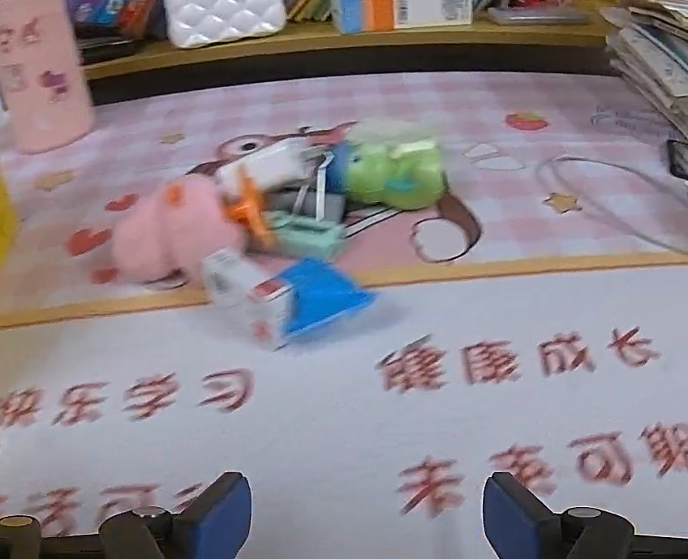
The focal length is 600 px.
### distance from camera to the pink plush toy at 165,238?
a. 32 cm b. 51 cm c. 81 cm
a. 32 cm

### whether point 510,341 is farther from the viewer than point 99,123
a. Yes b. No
b. No

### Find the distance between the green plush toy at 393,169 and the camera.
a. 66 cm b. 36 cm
b. 36 cm

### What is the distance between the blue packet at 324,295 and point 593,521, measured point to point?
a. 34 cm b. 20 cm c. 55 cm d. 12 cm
b. 20 cm

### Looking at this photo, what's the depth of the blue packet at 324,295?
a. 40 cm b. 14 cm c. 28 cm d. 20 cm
c. 28 cm

